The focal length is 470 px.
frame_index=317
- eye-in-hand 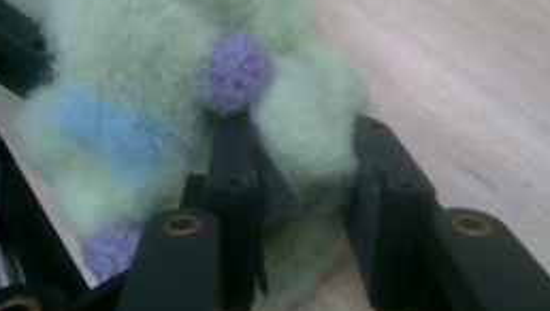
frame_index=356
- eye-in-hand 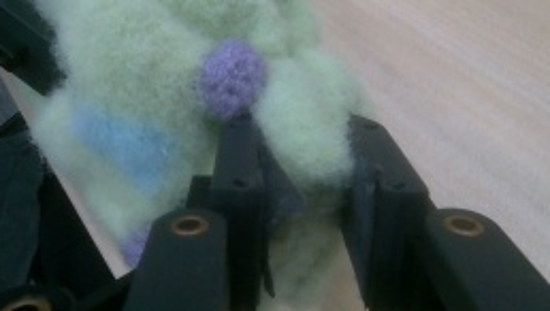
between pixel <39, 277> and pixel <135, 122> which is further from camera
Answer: pixel <39, 277>
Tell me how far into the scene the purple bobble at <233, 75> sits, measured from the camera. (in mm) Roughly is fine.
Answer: 84
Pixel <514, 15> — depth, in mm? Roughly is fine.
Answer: 159
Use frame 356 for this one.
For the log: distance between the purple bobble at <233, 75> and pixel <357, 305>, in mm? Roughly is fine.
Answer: 87
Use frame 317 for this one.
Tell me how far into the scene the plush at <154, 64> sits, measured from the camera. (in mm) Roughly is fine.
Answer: 90
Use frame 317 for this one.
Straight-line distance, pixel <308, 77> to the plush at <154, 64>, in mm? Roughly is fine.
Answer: 31
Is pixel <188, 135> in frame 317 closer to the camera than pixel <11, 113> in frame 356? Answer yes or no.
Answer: yes
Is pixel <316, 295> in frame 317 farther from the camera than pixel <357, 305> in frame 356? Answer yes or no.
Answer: no
